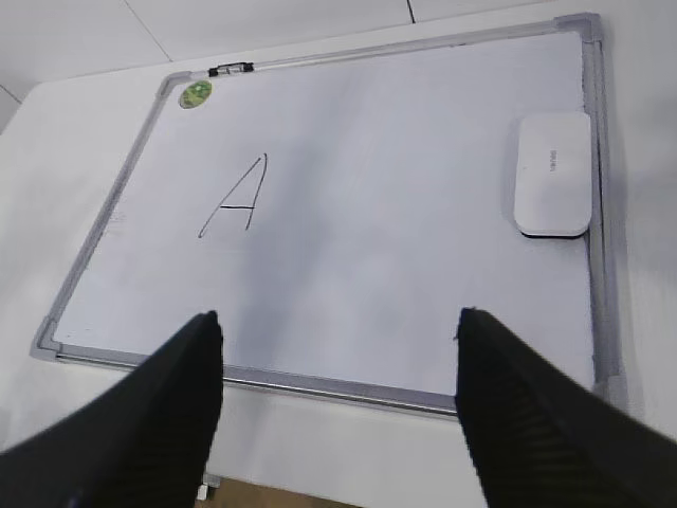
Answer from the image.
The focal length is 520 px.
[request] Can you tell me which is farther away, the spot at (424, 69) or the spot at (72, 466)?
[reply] It's the spot at (424, 69).
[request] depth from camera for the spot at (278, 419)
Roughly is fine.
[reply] Estimated at 467 millimeters.
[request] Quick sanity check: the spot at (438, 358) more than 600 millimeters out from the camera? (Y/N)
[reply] N.
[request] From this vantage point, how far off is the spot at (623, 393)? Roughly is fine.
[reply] Its depth is about 385 millimeters.
